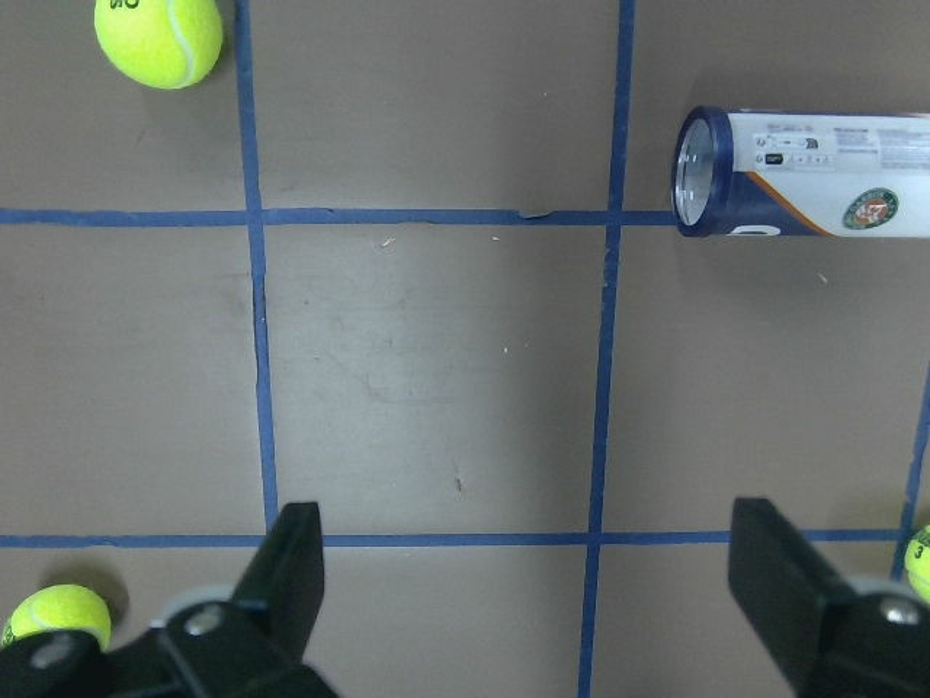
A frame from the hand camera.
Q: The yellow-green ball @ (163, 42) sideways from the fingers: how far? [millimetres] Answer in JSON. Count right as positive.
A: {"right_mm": -190}
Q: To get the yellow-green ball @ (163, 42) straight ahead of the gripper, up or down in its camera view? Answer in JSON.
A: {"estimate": "up"}
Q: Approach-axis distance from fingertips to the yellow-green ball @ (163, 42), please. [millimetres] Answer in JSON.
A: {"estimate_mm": 247}
